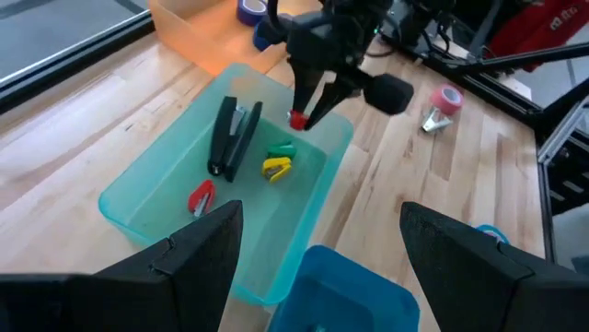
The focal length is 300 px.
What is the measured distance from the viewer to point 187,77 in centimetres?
45.2

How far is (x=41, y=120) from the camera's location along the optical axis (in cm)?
34.8

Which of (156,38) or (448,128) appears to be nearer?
(156,38)

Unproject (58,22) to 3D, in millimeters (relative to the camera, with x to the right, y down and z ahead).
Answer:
(-1244, -765, 1543)

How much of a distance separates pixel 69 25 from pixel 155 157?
5.840 feet

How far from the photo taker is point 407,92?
12.03 inches

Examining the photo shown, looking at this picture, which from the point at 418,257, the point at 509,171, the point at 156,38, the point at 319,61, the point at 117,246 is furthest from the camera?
the point at 509,171

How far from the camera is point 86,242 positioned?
29.7cm

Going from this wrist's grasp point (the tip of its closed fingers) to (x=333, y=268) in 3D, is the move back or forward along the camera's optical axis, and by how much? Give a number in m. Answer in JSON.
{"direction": "forward", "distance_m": 0.211}

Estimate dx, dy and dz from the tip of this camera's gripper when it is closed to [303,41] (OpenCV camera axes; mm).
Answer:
(-4, -137, 165)

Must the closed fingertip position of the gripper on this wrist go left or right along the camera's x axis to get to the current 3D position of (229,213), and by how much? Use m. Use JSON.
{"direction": "left", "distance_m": 0.031}

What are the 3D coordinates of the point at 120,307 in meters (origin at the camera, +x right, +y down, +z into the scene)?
(-0.026, 0.020, 0.043)

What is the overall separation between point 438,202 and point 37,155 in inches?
21.11

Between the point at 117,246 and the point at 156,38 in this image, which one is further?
the point at 156,38

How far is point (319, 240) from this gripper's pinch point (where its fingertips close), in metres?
0.275

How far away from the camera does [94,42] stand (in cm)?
42.1

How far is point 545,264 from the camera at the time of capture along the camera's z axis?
0.211 feet

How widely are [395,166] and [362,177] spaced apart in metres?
0.072

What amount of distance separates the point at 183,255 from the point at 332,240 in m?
0.330

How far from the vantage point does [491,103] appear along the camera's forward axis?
2.295 ft

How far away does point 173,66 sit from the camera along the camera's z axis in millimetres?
455

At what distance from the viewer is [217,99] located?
0.401 metres

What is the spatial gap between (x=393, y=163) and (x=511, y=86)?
0.539 m

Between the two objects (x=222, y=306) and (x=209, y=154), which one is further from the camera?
(x=209, y=154)

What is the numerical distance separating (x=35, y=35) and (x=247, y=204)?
1775 mm

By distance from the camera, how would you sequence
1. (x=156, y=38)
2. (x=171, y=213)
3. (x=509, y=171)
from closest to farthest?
(x=171, y=213), (x=156, y=38), (x=509, y=171)

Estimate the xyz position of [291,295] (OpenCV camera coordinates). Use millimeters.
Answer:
(-6, 139, 328)
